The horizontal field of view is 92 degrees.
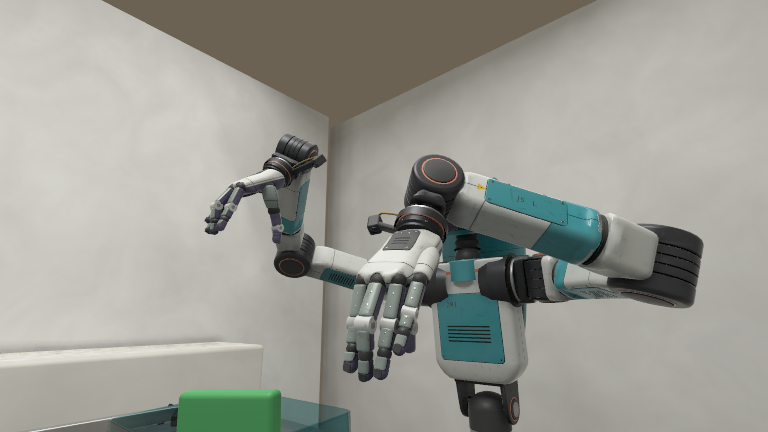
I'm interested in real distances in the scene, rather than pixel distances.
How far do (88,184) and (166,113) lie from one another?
0.541m

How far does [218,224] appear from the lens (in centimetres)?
62.1

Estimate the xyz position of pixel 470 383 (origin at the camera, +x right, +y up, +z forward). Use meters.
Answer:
(0.226, -0.438, 0.978)

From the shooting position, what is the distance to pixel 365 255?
256.9cm

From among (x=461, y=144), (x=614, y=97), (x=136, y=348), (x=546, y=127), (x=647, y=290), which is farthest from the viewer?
(x=461, y=144)

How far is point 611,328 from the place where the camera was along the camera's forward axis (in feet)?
5.134

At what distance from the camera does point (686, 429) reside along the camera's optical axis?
4.450 ft

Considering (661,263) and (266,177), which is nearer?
(661,263)

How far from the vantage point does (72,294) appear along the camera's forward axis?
1568mm

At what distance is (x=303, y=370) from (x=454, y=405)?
3.181 feet

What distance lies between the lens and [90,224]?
5.438 feet

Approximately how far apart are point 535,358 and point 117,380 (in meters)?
1.688

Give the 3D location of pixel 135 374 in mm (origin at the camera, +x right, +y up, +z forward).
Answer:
(-890, -568, 1338)

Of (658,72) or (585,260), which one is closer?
(585,260)

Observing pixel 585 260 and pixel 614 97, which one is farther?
pixel 614 97

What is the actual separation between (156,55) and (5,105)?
0.717 m

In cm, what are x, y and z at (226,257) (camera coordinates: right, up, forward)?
(-88.8, -23.4, 210.7)

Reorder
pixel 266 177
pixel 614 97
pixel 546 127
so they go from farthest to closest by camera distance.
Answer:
pixel 546 127, pixel 614 97, pixel 266 177

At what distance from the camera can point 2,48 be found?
5.042ft

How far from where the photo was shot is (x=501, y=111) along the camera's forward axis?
210.2 cm

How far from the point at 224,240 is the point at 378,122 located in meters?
1.351

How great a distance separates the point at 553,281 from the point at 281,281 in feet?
6.237

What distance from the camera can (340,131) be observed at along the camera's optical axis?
3.019 metres
